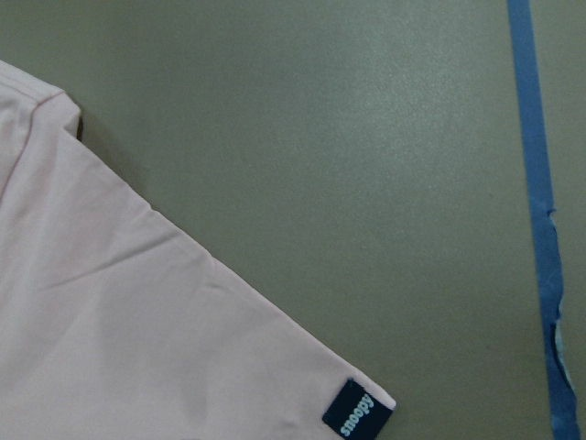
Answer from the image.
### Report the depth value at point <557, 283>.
172 mm

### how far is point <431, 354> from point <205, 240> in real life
106 mm

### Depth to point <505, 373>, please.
166 mm

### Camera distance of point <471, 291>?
174 mm

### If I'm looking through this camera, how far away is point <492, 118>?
188 mm

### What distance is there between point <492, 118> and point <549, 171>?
33 mm

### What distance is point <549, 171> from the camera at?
181 mm

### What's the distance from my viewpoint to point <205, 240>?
188 mm

